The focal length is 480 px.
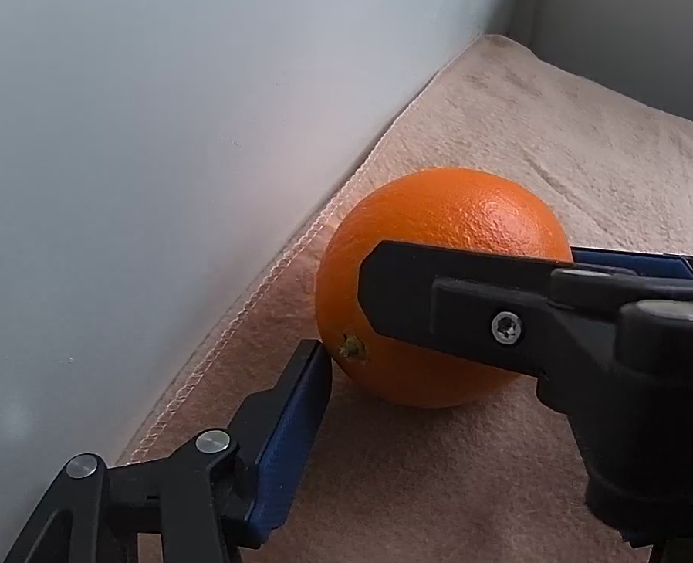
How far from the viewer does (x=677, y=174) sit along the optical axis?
0.727 feet

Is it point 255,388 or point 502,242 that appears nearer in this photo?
point 502,242

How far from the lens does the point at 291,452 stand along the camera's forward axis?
0.298ft

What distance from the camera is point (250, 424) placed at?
3.58 inches

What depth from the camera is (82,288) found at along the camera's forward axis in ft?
0.26

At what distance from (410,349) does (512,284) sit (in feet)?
0.11

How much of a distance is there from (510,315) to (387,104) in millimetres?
149

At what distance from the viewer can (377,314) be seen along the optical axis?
100 millimetres

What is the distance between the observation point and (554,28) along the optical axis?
15.26 inches

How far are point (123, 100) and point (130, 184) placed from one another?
1.7 centimetres

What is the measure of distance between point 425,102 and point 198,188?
15.9 cm

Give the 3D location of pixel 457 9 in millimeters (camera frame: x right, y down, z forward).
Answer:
(55, -147, 221)

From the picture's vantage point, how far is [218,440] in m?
0.09

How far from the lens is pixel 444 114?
0.22 meters

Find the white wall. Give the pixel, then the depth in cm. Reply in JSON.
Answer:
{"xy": [147, 21], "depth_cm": 6.4}

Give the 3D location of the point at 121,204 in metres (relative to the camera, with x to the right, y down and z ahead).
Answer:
(-0.043, -0.013, 0.081)

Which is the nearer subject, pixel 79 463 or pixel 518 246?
pixel 79 463

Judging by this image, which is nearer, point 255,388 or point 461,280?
point 461,280
